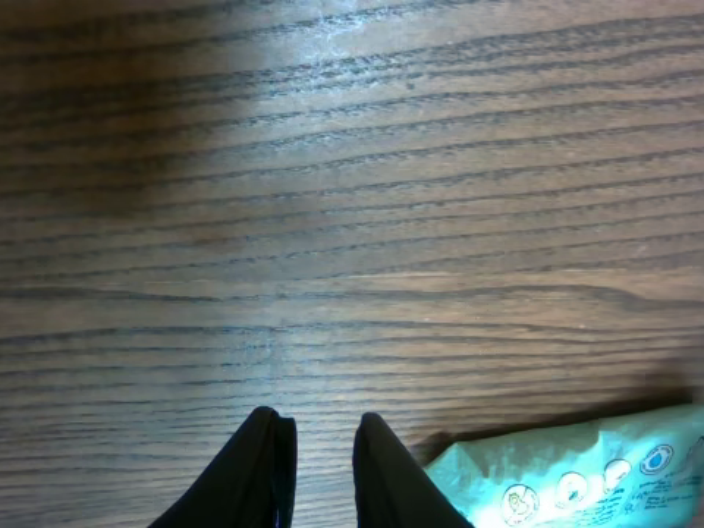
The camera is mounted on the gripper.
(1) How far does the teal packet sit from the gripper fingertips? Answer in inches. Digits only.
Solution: 5.3
